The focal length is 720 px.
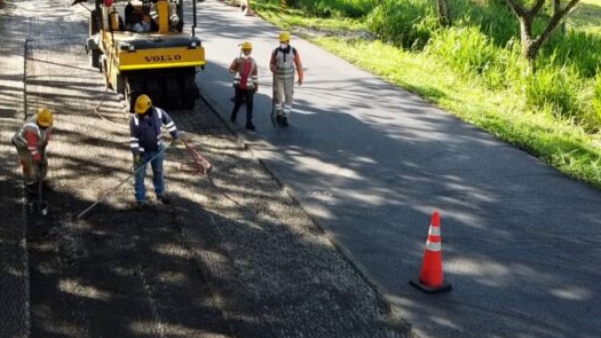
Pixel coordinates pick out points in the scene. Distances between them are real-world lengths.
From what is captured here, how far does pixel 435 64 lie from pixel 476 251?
10786 mm

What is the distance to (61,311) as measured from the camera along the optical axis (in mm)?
6928

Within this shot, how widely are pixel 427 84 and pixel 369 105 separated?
2.49 m

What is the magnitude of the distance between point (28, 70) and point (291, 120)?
7.17m

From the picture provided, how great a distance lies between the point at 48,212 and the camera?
9.15m

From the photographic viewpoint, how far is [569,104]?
1461 centimetres

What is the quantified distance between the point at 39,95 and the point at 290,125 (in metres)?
5.34

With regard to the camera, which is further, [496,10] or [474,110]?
[496,10]

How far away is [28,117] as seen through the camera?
13148 mm

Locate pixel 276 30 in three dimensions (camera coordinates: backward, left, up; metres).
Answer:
(-23.52, 0.80, 4.55)

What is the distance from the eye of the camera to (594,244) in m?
8.88

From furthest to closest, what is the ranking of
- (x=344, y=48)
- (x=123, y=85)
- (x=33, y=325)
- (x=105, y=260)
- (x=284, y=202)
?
(x=344, y=48) > (x=123, y=85) > (x=284, y=202) > (x=105, y=260) > (x=33, y=325)

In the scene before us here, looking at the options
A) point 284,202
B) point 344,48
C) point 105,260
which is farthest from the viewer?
point 344,48

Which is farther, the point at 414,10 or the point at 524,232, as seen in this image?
the point at 414,10

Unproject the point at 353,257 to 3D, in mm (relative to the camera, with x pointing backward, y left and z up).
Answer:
(-8253, -591, -997)

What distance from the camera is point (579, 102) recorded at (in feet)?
47.4

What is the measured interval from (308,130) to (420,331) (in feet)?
21.6

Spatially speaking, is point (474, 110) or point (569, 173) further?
point (474, 110)

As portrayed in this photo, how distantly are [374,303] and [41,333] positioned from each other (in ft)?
10.5

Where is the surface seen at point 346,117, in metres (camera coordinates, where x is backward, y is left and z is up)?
(-13.86, -0.87, 0.99)

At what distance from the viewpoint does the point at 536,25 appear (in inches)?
855

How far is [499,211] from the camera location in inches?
385

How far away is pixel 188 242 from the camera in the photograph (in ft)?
27.7
